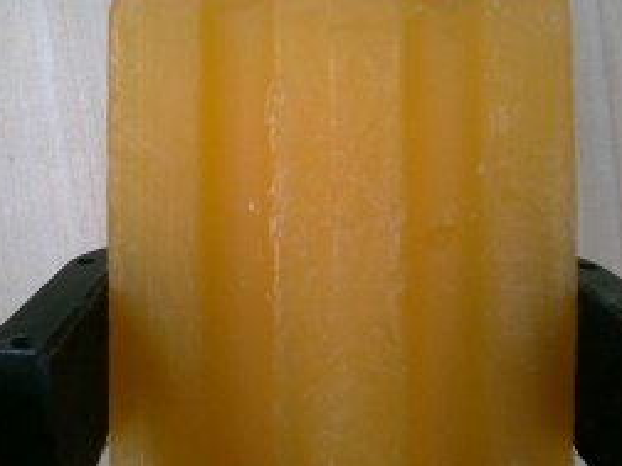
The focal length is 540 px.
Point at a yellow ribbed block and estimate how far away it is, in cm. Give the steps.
Position in the image: (339, 250)
Edge pixels: (109, 253), (573, 253)
Apparent span = 573 - 109 = 464 px
Real span ≈ 6.7 cm
Depth = focal length · real span / apparent span = 540 · 6.7 / 464 = 7.8 cm
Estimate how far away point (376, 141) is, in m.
0.076
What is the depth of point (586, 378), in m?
0.079
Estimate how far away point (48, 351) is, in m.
0.065
